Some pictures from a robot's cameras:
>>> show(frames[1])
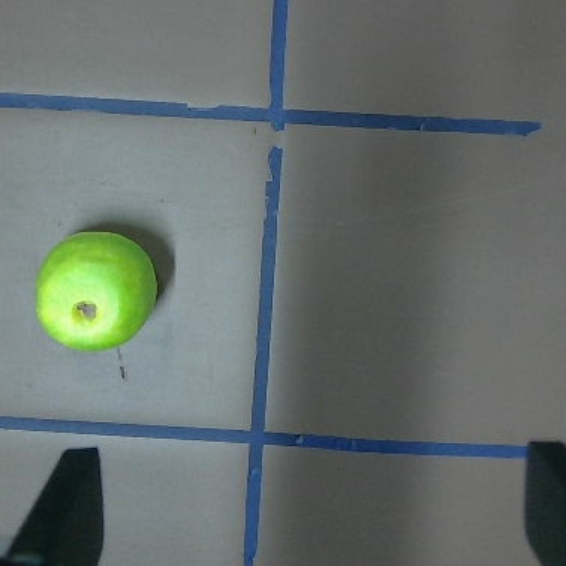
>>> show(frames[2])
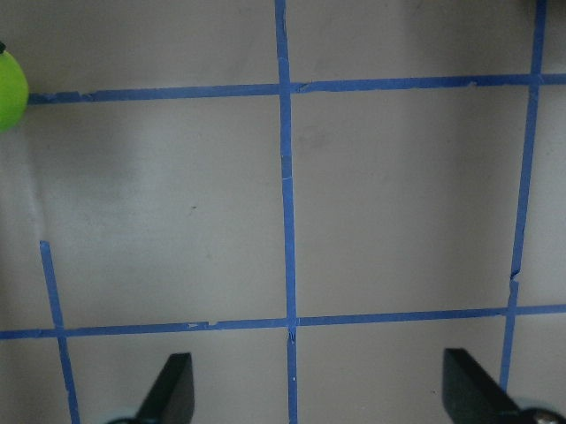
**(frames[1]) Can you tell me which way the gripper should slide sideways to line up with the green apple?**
left

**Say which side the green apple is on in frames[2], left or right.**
left

